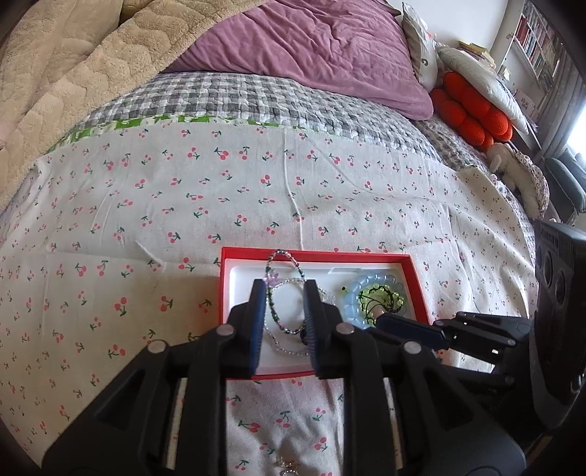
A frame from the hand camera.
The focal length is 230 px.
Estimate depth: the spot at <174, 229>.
Depth: 0.196 m.
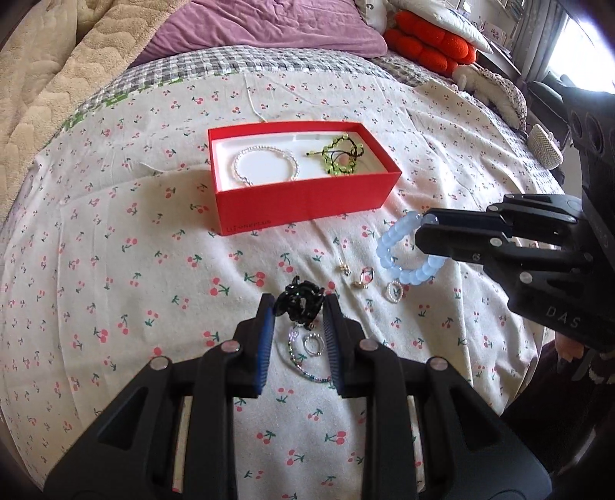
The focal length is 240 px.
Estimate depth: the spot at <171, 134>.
Depth: 0.246 m.
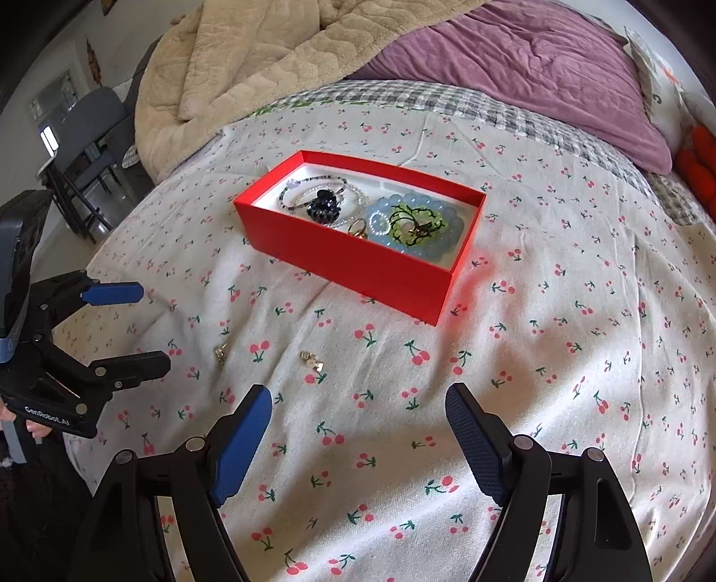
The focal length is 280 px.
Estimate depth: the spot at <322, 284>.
Depth: 0.212 m.
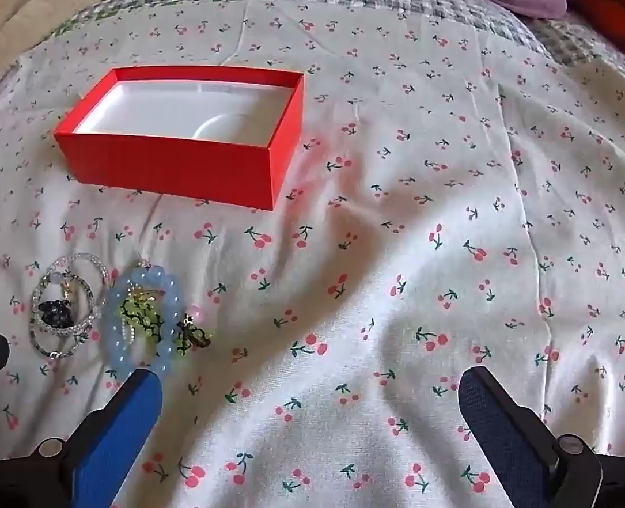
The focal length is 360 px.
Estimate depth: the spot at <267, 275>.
Depth: 0.212 m.
